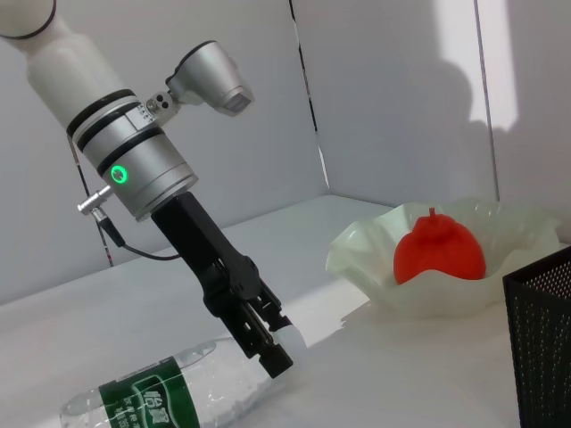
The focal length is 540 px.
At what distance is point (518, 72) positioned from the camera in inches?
21.92

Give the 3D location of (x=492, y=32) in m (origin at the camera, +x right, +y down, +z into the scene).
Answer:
(0.209, -0.191, 0.569)

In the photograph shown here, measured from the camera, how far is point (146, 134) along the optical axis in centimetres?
36.9

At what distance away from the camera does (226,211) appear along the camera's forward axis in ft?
3.048

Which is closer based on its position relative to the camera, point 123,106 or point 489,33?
point 123,106

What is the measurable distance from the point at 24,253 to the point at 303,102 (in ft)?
1.671

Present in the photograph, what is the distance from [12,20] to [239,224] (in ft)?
1.998

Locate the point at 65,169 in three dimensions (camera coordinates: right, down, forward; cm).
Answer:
(-33.5, -6.8, 80.9)

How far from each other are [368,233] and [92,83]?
335mm

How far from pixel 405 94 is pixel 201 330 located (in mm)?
406

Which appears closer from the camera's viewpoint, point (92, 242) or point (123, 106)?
point (123, 106)

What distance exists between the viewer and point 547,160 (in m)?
0.561

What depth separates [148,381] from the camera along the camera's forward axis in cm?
37.6

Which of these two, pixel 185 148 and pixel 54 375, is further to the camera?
pixel 185 148

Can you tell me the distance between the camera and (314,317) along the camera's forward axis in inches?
21.17

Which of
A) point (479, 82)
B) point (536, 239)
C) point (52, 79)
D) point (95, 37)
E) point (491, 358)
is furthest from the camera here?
point (95, 37)

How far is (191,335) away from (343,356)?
0.586ft

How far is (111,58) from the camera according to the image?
809 millimetres

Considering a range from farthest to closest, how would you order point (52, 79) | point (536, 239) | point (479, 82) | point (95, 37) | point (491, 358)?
point (95, 37)
point (479, 82)
point (536, 239)
point (491, 358)
point (52, 79)

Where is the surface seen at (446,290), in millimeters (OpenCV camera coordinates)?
(128, 62, 447)

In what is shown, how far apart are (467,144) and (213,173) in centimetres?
42.7

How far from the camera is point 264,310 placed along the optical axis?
0.406 meters

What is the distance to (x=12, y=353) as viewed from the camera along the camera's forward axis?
0.612 meters
